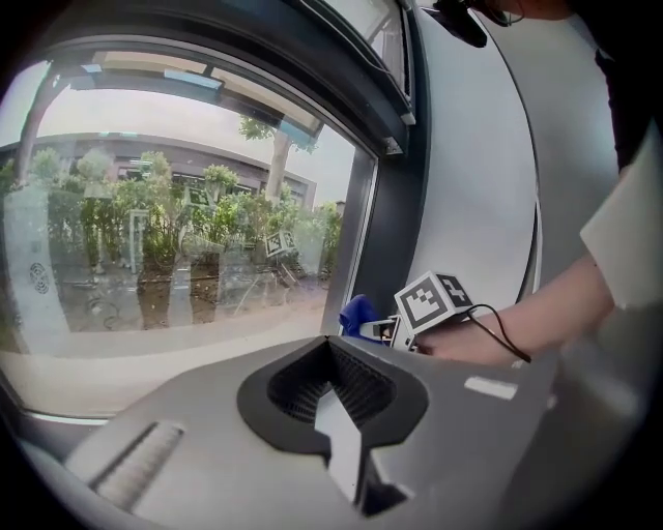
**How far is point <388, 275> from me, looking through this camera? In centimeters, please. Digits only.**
35.7

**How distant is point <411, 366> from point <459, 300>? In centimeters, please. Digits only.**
14.8

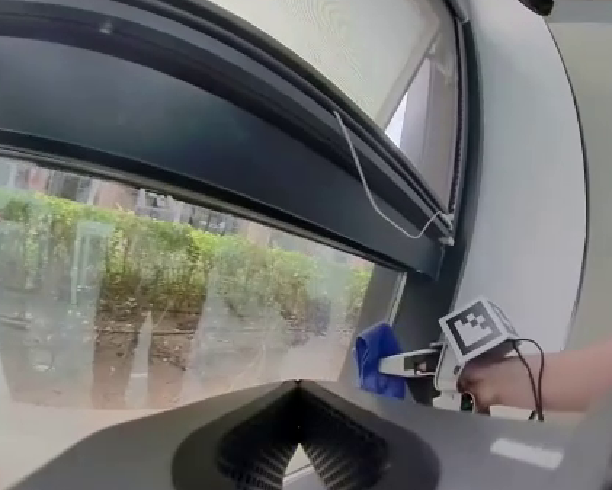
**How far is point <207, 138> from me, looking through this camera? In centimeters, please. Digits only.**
14.1

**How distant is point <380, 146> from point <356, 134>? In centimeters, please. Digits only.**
4.1

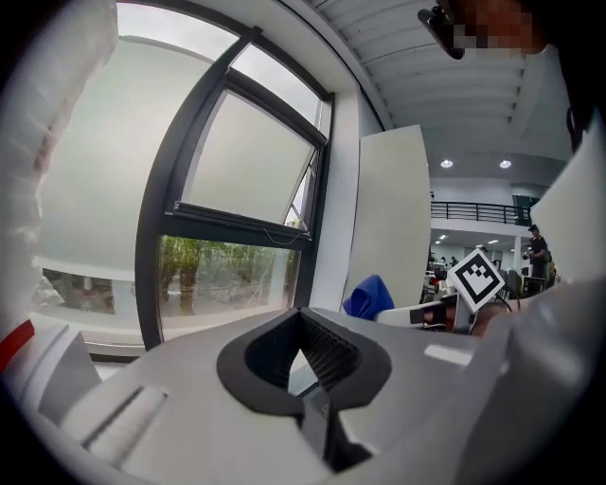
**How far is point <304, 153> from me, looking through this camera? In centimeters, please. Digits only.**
108.4

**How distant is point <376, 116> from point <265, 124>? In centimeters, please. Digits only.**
153.2

